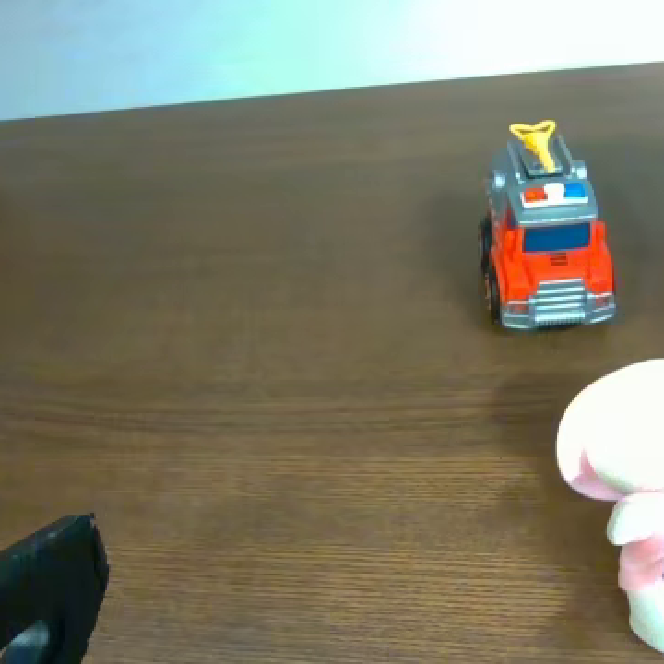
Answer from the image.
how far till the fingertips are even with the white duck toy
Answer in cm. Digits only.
10.6
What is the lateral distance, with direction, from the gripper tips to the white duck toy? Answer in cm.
right by 9.1
